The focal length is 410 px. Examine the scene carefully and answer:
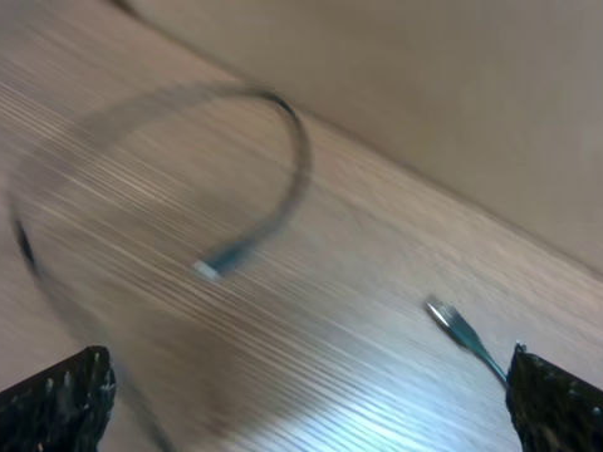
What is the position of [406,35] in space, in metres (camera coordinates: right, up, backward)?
(0.057, 0.103, -0.218)

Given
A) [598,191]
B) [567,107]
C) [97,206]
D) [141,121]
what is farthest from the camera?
[141,121]

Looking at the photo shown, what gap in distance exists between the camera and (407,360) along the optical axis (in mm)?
264

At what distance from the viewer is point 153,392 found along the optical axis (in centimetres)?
24.5

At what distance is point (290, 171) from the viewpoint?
0.979 feet

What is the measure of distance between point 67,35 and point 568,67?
0.339 metres

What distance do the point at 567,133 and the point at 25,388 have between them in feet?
0.824

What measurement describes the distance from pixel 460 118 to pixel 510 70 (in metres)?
0.046

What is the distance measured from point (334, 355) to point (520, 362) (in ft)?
0.594

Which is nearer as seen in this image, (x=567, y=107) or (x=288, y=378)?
(x=567, y=107)

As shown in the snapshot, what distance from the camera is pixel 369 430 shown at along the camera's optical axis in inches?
9.78

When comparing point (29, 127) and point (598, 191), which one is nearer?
point (598, 191)

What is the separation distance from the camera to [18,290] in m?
0.256

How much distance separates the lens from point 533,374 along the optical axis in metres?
0.084

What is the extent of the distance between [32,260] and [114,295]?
0.057m

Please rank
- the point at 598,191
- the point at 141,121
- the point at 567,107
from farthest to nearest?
1. the point at 141,121
2. the point at 598,191
3. the point at 567,107

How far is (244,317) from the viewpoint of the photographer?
0.263 m

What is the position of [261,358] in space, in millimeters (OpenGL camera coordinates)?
(-25, -83, -256)

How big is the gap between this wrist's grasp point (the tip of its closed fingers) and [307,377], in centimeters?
17.1

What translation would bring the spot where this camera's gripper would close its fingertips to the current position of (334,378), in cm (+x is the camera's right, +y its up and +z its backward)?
(1.9, -6.2, -16.1)

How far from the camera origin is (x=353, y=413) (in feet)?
0.823

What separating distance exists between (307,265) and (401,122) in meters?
0.116

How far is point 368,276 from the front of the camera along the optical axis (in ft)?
0.916

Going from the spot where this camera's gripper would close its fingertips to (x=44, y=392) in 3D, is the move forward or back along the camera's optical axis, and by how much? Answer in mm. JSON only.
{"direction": "back", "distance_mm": 22}

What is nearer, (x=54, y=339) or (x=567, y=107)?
(x=567, y=107)

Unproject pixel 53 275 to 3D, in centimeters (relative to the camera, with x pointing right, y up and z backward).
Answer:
(-15.6, -3.1, -26.1)

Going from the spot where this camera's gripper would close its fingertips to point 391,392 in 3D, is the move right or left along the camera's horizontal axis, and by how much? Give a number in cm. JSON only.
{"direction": "right", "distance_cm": 5.5}
